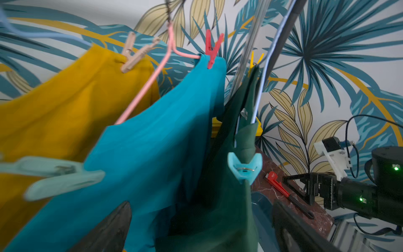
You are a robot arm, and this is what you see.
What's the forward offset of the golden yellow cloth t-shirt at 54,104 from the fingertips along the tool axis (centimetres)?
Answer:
6.9cm.
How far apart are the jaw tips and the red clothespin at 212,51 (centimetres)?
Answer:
22.3cm.
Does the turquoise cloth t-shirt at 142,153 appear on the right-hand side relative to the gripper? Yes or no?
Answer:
No.
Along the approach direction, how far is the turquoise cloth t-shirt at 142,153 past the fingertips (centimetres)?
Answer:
8.1cm.
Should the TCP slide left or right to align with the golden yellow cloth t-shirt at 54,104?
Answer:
Left.
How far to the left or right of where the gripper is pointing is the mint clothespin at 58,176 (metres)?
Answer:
Left 0.110m.
